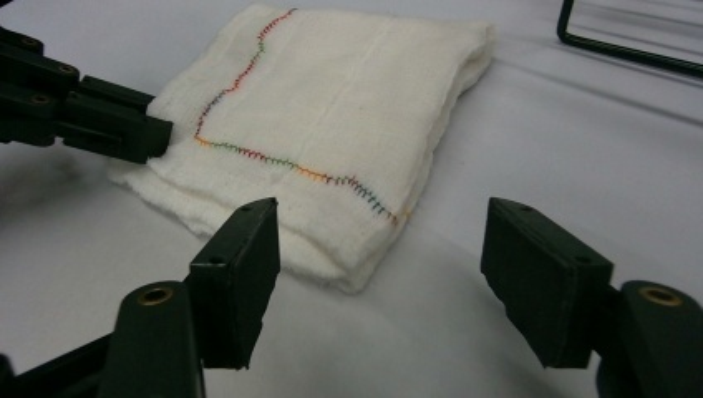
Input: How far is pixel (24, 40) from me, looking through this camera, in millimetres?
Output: Maybe 160 mm.
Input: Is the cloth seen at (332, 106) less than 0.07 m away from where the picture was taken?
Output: No.
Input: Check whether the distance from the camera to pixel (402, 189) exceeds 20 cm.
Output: No.
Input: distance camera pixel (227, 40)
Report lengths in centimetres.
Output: Pixel (227, 40) sits about 19.7 cm away.
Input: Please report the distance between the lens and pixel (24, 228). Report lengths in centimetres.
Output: Roughly 17.8 cm.
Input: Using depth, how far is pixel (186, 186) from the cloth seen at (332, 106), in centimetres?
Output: I'd say 6.9 cm.
